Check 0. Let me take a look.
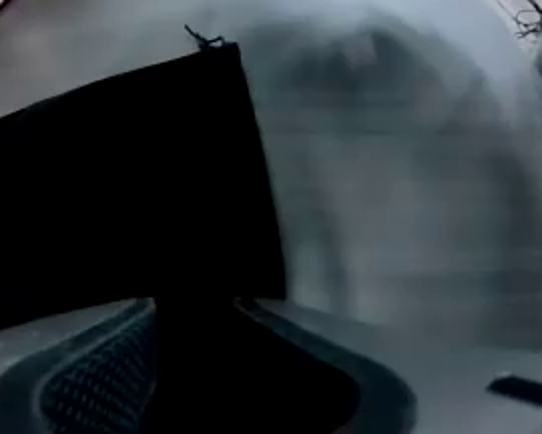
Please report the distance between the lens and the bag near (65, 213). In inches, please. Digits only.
6.1

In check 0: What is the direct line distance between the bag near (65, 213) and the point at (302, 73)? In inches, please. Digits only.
7.2

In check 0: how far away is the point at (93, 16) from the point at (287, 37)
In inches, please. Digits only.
9.6

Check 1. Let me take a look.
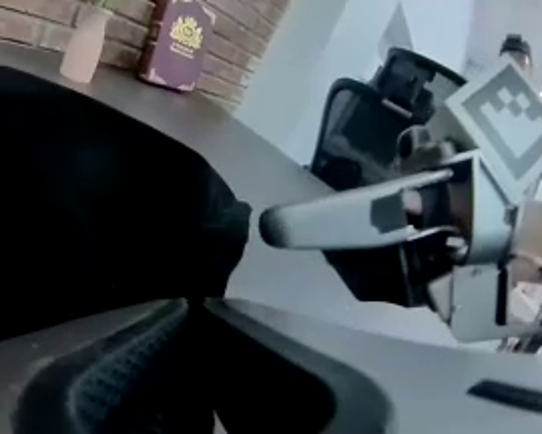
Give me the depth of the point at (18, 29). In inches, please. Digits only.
14.0

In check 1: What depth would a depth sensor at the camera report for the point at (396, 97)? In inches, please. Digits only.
32.4

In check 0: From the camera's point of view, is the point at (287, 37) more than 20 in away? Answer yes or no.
No

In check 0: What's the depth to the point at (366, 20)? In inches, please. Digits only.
8.4

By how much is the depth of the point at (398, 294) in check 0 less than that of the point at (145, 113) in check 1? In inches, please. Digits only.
11.7

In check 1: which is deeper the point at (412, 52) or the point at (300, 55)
point at (300, 55)

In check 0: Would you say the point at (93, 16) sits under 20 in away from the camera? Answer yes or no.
Yes

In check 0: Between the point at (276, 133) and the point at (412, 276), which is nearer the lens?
point at (412, 276)

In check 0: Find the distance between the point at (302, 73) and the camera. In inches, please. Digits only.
7.7

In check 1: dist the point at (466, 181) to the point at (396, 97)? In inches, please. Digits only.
30.4

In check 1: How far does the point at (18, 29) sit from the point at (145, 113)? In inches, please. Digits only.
12.4

